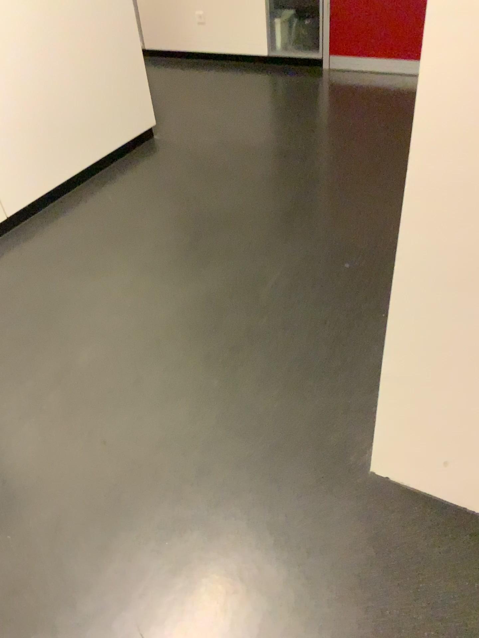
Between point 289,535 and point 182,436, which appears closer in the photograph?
point 289,535

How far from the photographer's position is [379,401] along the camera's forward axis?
1.29 meters

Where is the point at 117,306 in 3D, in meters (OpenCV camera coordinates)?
(-0.49, -0.02, 2.16)

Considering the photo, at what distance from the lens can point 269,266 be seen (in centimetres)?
228

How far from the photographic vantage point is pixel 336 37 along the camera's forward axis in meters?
4.03

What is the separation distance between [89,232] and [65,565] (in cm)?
168

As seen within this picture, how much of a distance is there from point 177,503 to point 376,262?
1312 mm

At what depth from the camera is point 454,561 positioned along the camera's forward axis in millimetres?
1272

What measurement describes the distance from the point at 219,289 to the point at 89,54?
1.58m

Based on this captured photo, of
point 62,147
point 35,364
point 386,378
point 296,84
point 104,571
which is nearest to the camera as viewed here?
point 386,378

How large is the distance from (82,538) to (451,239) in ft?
3.83

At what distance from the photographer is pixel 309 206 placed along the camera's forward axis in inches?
104

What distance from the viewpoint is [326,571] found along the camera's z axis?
50.6 inches

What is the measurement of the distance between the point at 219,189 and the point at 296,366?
1376mm

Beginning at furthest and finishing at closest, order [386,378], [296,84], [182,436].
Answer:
[296,84] > [182,436] > [386,378]

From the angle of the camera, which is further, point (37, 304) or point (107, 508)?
point (37, 304)

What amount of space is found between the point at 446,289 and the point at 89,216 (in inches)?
84.7

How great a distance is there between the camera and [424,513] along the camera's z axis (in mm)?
1368

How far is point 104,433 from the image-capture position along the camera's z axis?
1.66 metres

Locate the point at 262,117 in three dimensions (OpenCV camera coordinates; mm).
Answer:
(160, -1328, 3615)

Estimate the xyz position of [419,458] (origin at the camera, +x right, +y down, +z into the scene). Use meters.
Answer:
(0.46, 0.37, 1.35)

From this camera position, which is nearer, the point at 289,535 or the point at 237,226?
the point at 289,535

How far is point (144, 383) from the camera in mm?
1813
